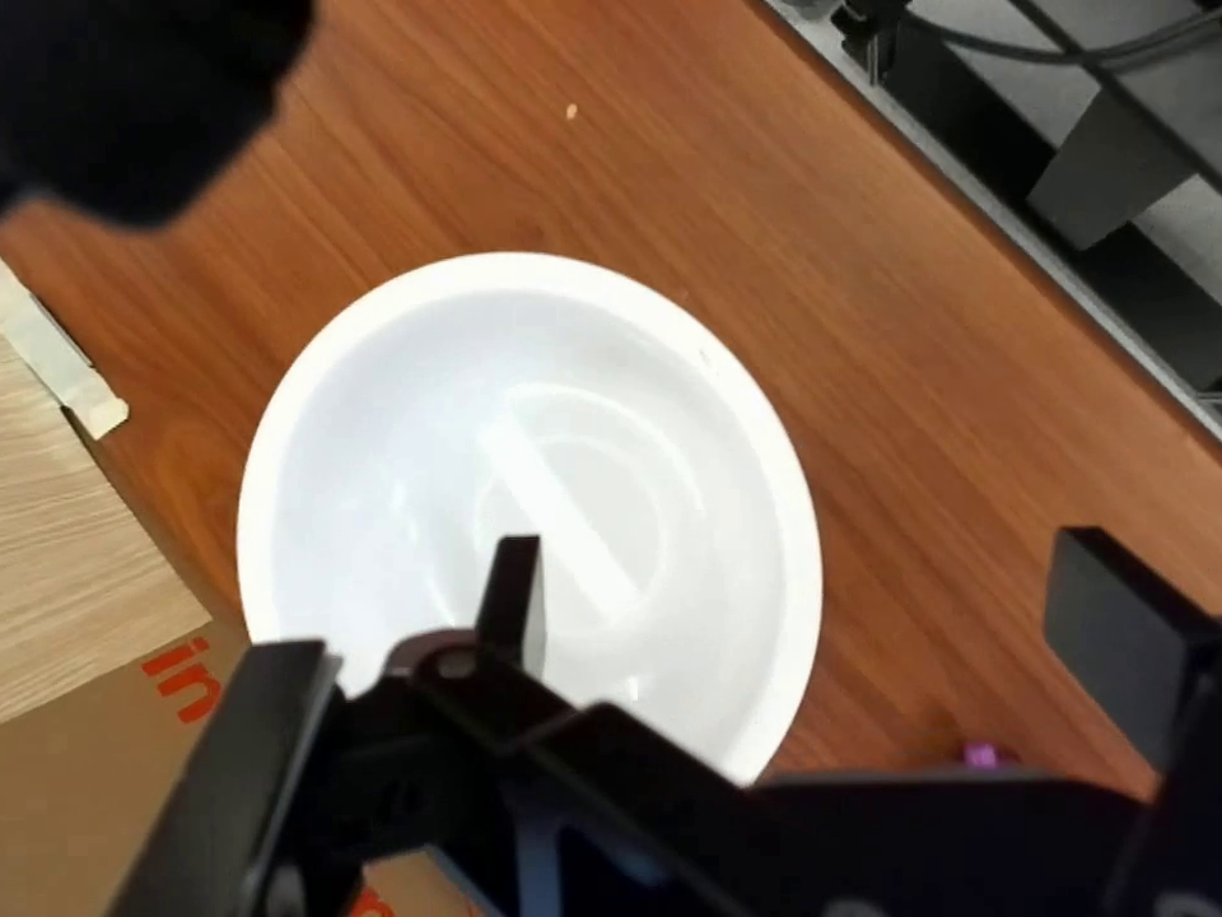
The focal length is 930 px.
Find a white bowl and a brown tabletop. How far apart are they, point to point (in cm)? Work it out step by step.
White bowl: pixel (549, 484), depth ≈ 37.9 cm
Brown tabletop: pixel (905, 344), depth ≈ 33.9 cm
Offset across the image ≈ 14.3 cm
Depth offset = 37.9 - 33.9 = 4.0 cm
Straight-line distance = √(offset across the image² + depth offset²) = √(14.3² + 4.0²) = 14.8 cm
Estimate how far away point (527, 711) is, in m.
0.103
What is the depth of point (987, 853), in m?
0.085
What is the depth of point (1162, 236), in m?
1.028
